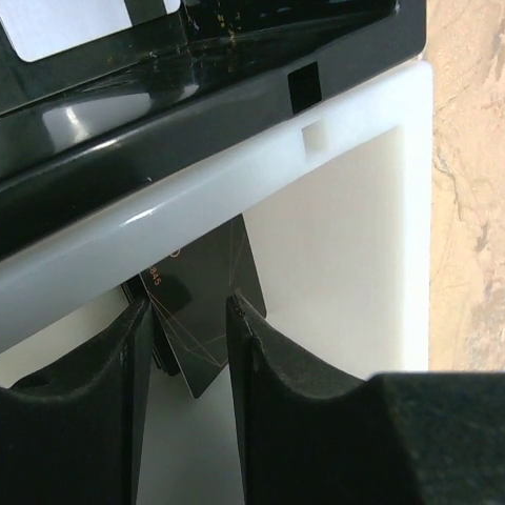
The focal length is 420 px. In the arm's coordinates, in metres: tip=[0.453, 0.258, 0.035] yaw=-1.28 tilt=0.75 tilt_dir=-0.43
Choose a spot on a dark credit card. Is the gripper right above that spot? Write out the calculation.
Dark credit card: at (213, 300)
Where the gripper would land: (176, 292)
Gap right in the picture ≈ 0.018 m
Gap up in the picture ≈ -0.007 m
Picture right, in the arm's axes = (cos(yaw), sin(yaw)) = (cos(-1.28), sin(-1.28)) = (0.287, -0.958)
Picture up, in the arm's axes = (-sin(yaw), cos(yaw)) = (0.958, 0.287)
Move = gap right × picture right + gap up × picture up = 0.018 × (0.287, -0.958) + (-0.007) × (0.958, 0.287) = (-0.002, -0.019) m
Target = tip + move = (0.453, 0.258) + (-0.002, -0.019) = (0.451, 0.239) m
Length of the move = √((-0.002)² + (-0.019)²) = 0.019 m
Lined up (within 0.02 m)? 0.019 < 0.02, so yes
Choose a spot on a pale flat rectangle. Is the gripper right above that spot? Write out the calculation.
Pale flat rectangle: at (76, 21)
Where the gripper would land: (176, 292)
Gap right in the picture ≈ -0.029 m
Gap up in the picture ≈ 0.089 m
Picture right, in the arm's axes = (cos(yaw), sin(yaw)) = (cos(-1.28), sin(-1.28)) = (0.287, -0.958)
Picture up, in the arm's axes = (-sin(yaw), cos(yaw)) = (0.958, 0.287)
Move = gap right × picture right + gap up × picture up = -0.029 × (0.287, -0.958) + 0.089 × (0.958, 0.287) = (0.077, 0.053) m
Target = tip + move = (0.453, 0.258) + (0.077, 0.053) = (0.530, 0.311) m
Length of the move = √(0.077² + 0.053²) = 0.093 m
Lined up (within 0.02 m)? 0.093 ≥ 0.02, so no
